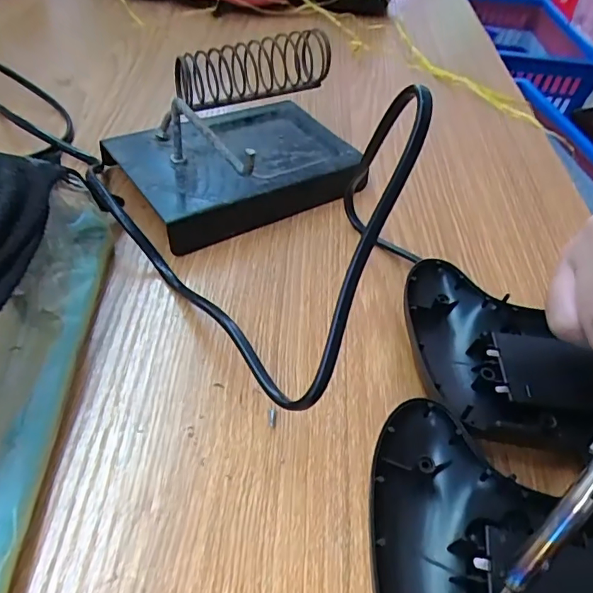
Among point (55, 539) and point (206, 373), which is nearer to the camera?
point (55, 539)

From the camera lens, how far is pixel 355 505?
171 mm

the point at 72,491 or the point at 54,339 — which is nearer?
the point at 72,491

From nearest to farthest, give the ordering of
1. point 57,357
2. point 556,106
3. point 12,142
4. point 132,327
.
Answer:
point 57,357, point 132,327, point 12,142, point 556,106

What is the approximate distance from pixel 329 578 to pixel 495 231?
0.212 m

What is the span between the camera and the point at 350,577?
155mm

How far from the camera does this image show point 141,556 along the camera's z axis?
0.154 meters

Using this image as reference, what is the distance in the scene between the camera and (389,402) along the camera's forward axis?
20.0 cm

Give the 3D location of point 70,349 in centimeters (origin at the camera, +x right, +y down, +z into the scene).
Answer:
(-8.8, 2.1, 19.3)

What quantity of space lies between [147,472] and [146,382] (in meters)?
0.037

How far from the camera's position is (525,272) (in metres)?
0.264

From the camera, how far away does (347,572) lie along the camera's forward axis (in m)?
0.156

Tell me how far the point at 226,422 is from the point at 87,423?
0.165ft

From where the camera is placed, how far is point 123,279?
23.2cm

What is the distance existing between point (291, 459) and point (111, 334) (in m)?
0.092

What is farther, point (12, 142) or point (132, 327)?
point (12, 142)

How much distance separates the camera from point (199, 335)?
0.215m

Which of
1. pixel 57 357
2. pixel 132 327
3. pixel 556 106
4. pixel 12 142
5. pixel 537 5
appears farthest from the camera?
pixel 537 5

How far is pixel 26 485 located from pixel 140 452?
0.118 feet

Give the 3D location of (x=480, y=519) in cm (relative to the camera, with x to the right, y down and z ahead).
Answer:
(6.1, 7.4, 16.4)

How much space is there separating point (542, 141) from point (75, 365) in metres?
0.354

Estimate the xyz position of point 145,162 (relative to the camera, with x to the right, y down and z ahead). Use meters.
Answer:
(-0.080, -0.071, 0.265)

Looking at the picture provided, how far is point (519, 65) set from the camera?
1.503 m
